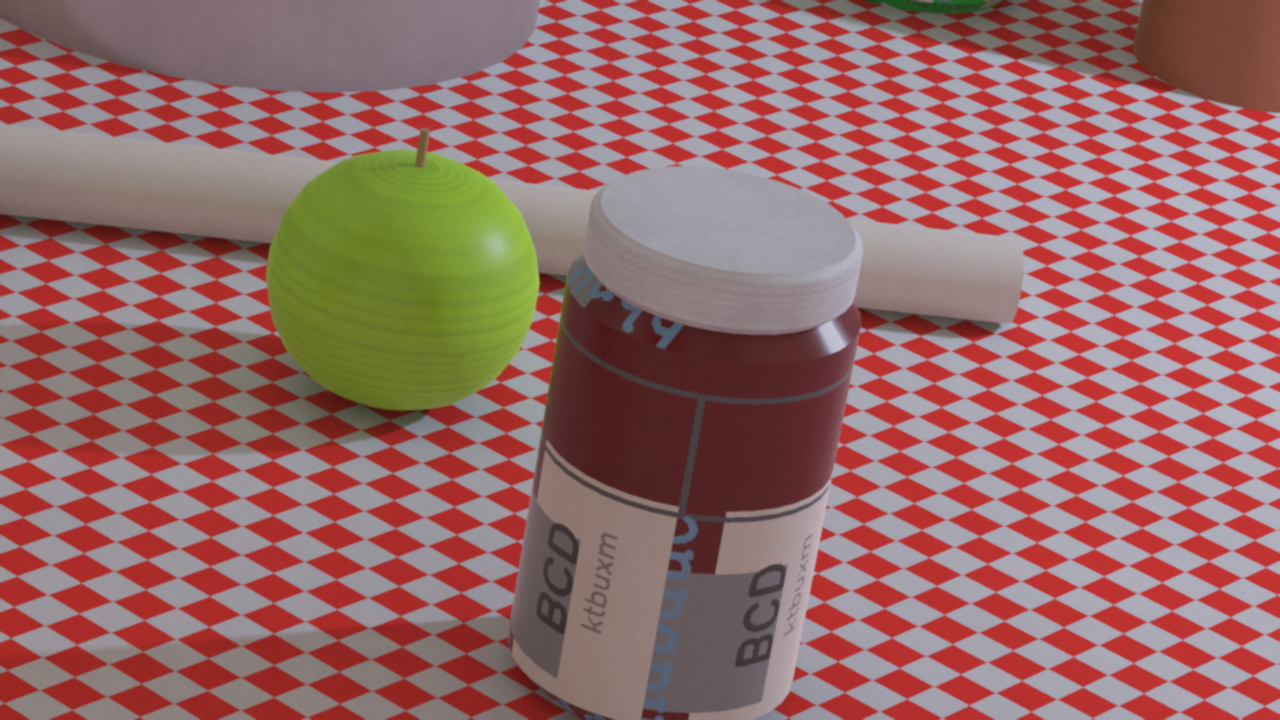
point 534,402 or point 713,637 in front ... point 713,637
shallower of point 587,659 and point 56,146 ... point 587,659
camera-nearest of the jar at 687,447 and point 874,274 ... the jar at 687,447
point 958,677–the jar at 687,447 distance ... 0.13 m
point 958,677 depth (from camera) ... 1.16 m
range to point 73,343 ... 1.26 m
direct distance point 587,659–point 73,343 ... 0.22 m
